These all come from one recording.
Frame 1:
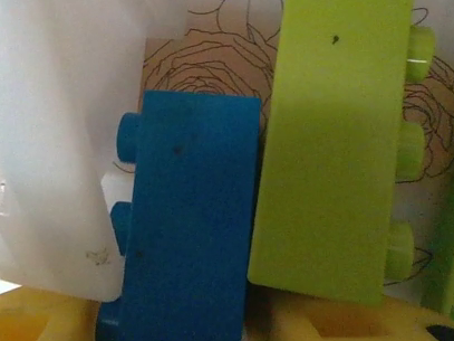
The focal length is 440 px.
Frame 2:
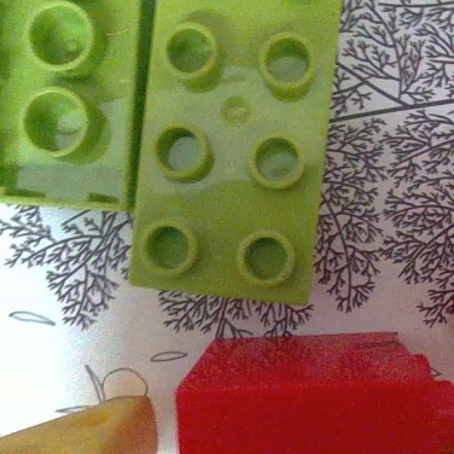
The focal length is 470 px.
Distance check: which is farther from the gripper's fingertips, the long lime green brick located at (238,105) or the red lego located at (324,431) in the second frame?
the long lime green brick
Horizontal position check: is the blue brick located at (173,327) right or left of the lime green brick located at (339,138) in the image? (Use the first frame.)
left
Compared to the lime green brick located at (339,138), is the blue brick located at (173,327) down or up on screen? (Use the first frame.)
down
